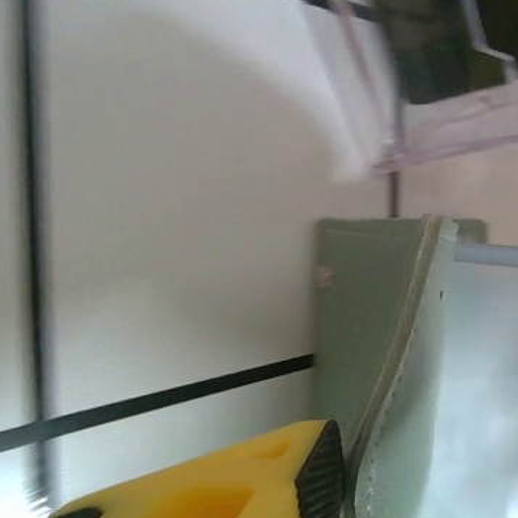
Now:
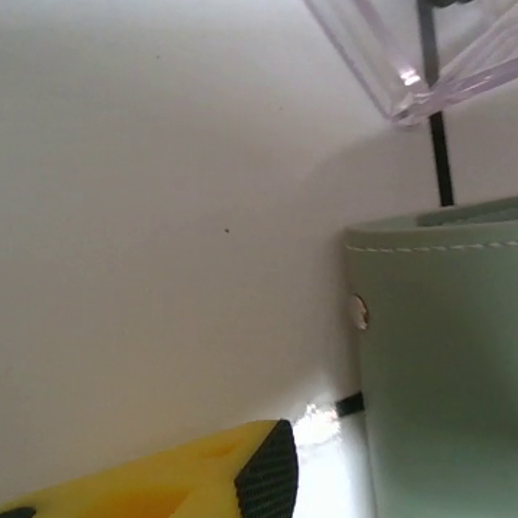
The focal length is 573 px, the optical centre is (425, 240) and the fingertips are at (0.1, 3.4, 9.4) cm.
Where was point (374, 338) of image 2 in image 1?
[335, 295]
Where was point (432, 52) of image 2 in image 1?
[401, 130]
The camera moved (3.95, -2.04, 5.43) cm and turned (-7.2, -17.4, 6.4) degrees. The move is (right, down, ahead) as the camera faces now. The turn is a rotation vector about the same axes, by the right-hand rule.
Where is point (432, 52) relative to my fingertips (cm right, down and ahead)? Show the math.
In image 1: (401, 130)
Lens distortion: small
Corrected for the turn = (401, 130) rotated by (7.2, 17.4, -6.4) degrees = (563, 41)
Disparity in x = 563 − 432 = 131 px
Pixels from centre = 563 − 425 = 138 px
Depth = (focal length × move right − pixels from centre × move ahead) ÷ disparity = (573 × 3.95 − 138 × 5.43) ÷ 131 = (2263.35 − 749.34) ÷ 131 = 1514.01 ÷ 131 = 11.6 cm
Right of the camera = (x − centre x) × depth ÷ focal length = (432 − 425) × 11.6 ÷ 573 = 0.1 cm
Down from the camera = (y − centre y) × depth ÷ focal length = (52 − 240) × 11.6 ÷ 573 = -3.8 cm
From the fingertips = (right, down, depth) − fingertips = (0.1, -3.8, 11.6) − (0.1, 3.4, 9.4) = (0.0, -7.2, 2.2) cm
Would closing now pinch that exact spot? no
